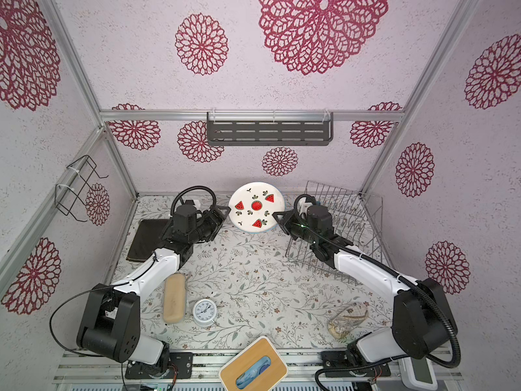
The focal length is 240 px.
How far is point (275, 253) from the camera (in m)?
1.02
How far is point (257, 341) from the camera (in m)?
0.75
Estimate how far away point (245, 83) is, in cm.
86.6
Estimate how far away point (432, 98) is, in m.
0.85
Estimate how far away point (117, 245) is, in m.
1.10
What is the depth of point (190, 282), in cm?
93.6
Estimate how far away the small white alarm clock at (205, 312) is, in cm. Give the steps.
Edges: (192, 312), (218, 312)
Actual span ~ 8.7 cm
Apparent span = 218 - 192 = 26 px
Depth = focal length * actual span / apparent span = 240 * 8.7 / 26 = 80.3 cm
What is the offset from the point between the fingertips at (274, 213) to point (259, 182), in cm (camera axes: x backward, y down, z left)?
-3.5, -11.4, 4.7
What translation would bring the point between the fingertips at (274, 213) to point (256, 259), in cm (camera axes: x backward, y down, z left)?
-15.1, 18.8, 5.1
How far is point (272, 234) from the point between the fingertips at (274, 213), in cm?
25.0
